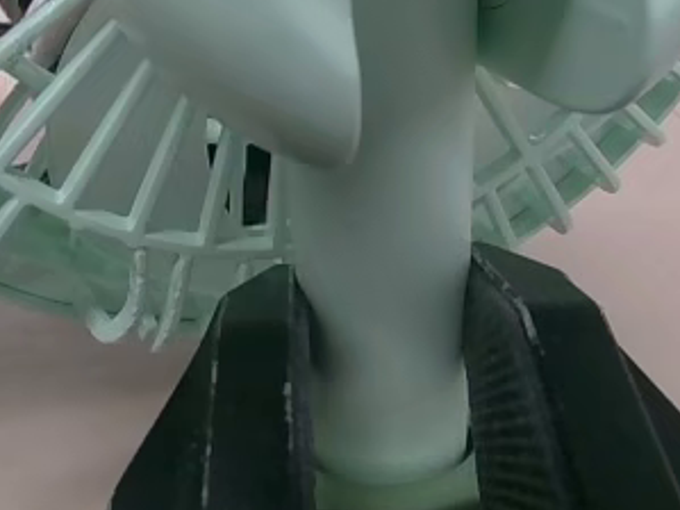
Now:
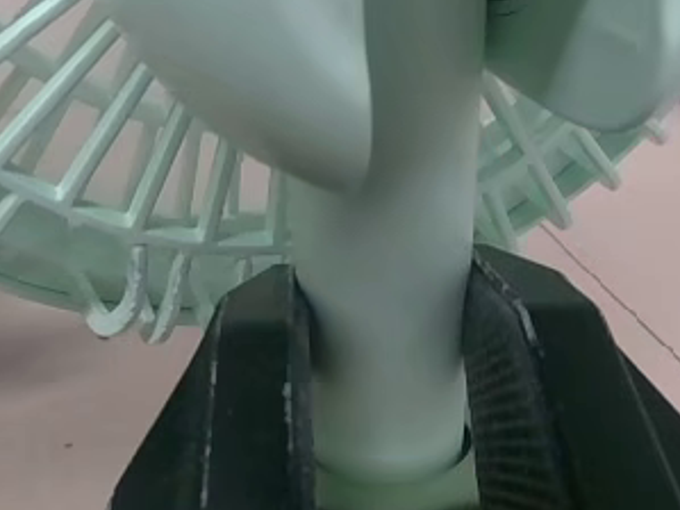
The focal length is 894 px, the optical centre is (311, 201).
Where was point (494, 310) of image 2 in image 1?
on the gripper
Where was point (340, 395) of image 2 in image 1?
moved
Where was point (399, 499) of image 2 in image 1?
moved
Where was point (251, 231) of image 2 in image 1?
moved
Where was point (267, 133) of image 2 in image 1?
moved
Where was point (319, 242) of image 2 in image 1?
moved
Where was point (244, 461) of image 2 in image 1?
on the gripper
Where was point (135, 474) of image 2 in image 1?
on the gripper
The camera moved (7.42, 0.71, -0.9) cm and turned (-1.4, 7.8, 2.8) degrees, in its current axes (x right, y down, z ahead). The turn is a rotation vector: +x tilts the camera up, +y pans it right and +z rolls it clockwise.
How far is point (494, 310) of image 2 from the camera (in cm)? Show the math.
In image 1: it moves with the camera, so can't triangulate
Depth ≈ 7.7 cm
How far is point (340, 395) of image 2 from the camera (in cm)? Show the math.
In image 1: it moved, so can't triangulate
Depth ≈ 9.1 cm
